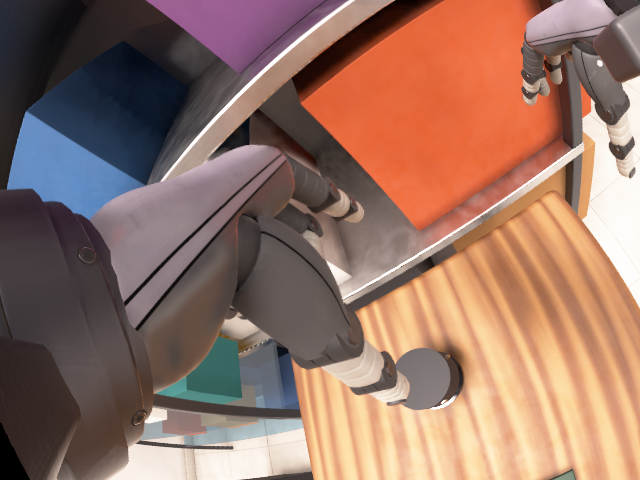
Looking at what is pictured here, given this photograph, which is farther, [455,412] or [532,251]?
[532,251]

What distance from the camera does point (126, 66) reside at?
1.659ft

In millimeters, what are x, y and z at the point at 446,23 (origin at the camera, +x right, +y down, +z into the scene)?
(164, -281, 298)

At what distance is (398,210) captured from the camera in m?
0.676

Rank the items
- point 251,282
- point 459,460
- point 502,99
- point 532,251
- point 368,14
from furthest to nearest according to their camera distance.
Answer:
point 502,99, point 532,251, point 459,460, point 368,14, point 251,282

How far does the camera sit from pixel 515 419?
269 mm

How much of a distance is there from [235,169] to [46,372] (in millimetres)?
76

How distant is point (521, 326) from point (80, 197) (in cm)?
68.9

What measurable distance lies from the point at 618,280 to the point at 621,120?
0.845 feet

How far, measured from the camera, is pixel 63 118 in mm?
316

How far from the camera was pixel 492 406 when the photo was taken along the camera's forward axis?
0.972 feet

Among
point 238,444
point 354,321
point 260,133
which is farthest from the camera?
point 238,444

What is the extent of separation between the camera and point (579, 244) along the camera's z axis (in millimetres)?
301

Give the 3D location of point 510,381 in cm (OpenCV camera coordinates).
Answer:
(23.8, 17.6, 29.6)

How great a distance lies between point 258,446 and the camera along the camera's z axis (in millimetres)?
1478

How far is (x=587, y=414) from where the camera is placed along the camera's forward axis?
211 millimetres

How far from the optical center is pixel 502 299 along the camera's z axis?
0.350 meters

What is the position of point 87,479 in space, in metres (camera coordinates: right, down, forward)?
(-0.037, 0.038, 0.027)

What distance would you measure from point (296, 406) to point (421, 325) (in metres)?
0.629

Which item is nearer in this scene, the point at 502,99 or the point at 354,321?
the point at 354,321

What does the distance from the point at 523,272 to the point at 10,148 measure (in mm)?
1266

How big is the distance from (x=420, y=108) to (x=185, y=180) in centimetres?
41.2

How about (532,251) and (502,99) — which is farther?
(502,99)
